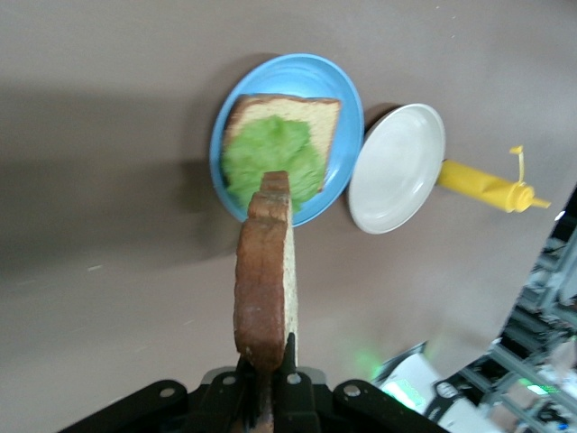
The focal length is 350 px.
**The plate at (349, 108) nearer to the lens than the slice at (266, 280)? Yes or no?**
No

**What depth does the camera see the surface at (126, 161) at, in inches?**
12.7 inches or so.

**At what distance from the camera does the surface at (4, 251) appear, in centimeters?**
That's 29.6 centimeters.

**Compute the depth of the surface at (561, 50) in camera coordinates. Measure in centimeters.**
I'd say 70.0 centimeters.

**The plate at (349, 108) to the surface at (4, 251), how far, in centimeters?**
That's roughly 37.5 centimeters.

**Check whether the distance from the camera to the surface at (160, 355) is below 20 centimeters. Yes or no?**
No

